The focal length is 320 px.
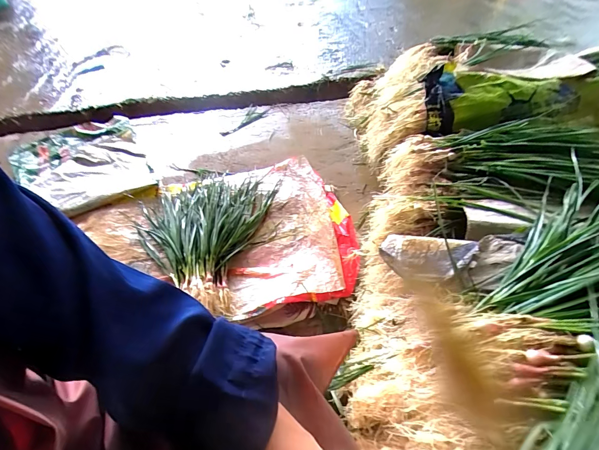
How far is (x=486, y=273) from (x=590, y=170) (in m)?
0.376

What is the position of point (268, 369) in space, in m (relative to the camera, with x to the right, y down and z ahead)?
(-0.027, 0.124, 0.276)

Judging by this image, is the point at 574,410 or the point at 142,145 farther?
the point at 142,145

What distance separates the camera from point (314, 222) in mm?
1004

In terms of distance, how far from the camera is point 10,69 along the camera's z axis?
1726 mm

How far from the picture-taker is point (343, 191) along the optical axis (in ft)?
3.930

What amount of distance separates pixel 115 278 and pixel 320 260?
0.700 m

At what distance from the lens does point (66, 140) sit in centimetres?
132.7

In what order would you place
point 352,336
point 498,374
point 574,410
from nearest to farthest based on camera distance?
point 574,410
point 498,374
point 352,336

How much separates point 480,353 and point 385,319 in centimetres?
24.8

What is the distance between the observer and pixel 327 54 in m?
2.146

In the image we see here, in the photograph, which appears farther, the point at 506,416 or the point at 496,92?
the point at 496,92

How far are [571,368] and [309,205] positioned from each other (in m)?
0.782

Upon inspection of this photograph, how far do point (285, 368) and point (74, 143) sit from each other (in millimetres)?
1434

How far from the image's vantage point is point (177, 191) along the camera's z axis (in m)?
1.095

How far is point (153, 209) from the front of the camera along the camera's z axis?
1.030 metres

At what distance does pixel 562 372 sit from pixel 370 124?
1066 mm

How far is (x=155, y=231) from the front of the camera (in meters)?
0.971

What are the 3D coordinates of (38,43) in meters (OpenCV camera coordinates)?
(-1.541, -1.066, 1.884)

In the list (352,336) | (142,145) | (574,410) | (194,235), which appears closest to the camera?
(574,410)

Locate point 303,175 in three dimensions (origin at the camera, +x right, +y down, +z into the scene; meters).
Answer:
(0.013, -0.173, 1.124)

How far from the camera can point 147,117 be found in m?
1.407

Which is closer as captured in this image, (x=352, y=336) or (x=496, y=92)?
(x=352, y=336)
